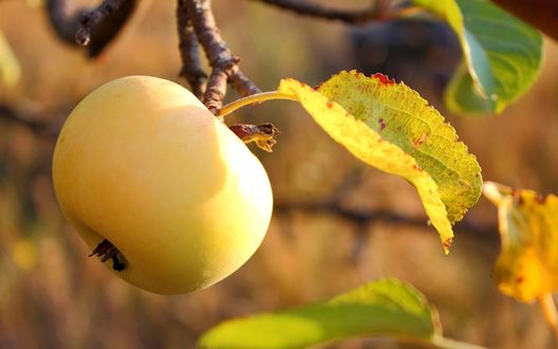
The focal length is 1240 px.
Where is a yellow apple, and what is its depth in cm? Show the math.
Location: (161, 186)
Edge pixels: (78, 106), (241, 264)
Size in the image = sqrt((241 - 78)^2 + (264 - 106)^2) = 227 px
Actual size: about 6.6 cm
Depth = focal length * actual size / size in the image = 1240 * 6.6 / 227 = 36.1 cm
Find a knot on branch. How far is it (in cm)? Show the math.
Location: (257, 134)
Edge pixels: (229, 128), (276, 140)
Size in the image = sqrt((276 - 229)^2 + (140 - 128)^2) = 49 px
Actual size: about 1.5 cm
Depth = focal length * actual size / size in the image = 1240 * 1.5 / 49 = 38.0 cm
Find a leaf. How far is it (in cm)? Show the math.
Location: (396, 139)
Edge pixels: (284, 79), (475, 200)
Size in the image = sqrt((475 - 284)^2 + (200 - 79)^2) = 226 px
Actual size: about 6.9 cm
Depth = focal length * actual size / size in the image = 1240 * 6.9 / 226 = 37.9 cm
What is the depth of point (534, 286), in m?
0.42
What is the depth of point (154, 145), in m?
0.35
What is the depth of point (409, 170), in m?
0.35
